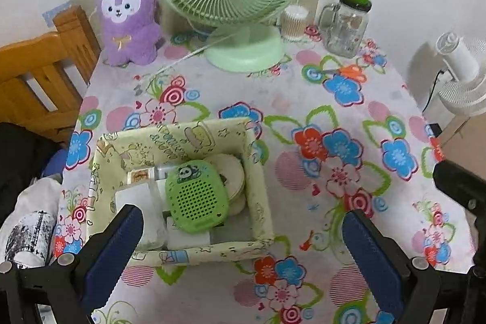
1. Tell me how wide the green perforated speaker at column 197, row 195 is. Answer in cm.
7.4 centimetres
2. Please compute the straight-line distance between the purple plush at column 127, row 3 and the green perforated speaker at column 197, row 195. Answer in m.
0.389 metres
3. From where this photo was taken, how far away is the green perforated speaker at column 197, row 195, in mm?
295 millimetres
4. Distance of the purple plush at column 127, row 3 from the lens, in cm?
40.1 centimetres
